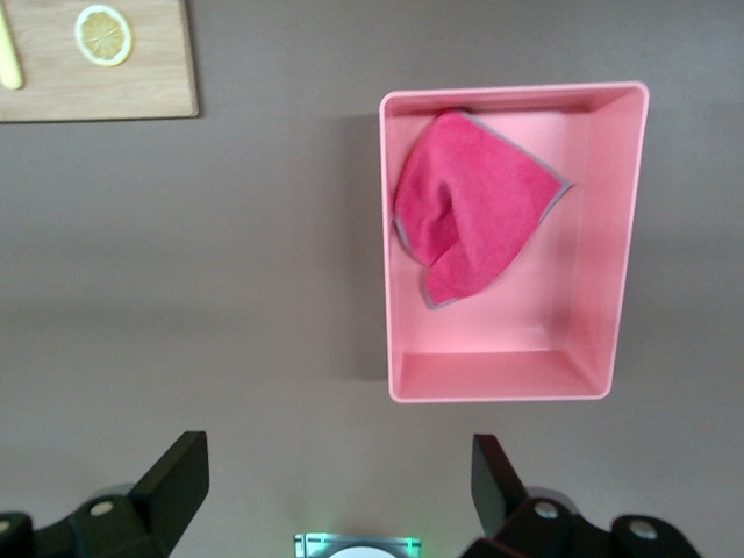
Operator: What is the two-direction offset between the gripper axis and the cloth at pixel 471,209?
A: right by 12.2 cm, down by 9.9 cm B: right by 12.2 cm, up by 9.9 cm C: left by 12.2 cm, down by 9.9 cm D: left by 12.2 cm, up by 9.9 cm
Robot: B
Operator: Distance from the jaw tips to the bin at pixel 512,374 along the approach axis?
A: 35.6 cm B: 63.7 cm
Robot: A
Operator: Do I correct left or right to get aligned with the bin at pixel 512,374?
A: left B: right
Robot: B
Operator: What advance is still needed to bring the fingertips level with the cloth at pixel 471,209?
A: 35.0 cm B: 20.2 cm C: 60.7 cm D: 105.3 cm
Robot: A
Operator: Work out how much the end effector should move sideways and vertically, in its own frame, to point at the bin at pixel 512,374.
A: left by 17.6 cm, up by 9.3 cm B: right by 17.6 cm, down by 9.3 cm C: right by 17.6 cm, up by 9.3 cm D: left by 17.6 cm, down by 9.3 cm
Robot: B
